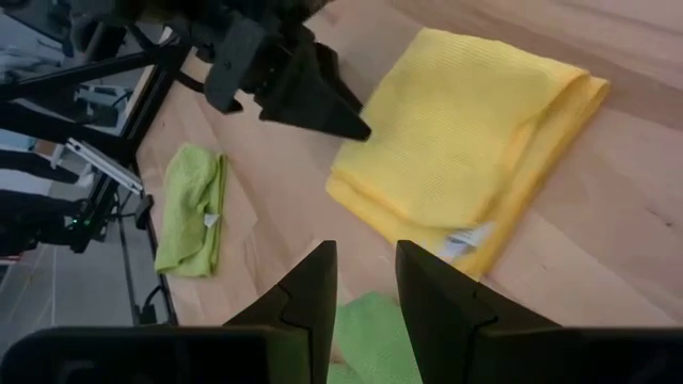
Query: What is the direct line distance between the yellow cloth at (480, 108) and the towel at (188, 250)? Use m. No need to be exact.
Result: 0.37 m
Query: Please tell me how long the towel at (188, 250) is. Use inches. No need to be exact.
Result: 7 in
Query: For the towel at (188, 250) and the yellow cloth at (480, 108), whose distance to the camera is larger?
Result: the towel
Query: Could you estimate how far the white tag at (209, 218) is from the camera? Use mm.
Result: 427 mm
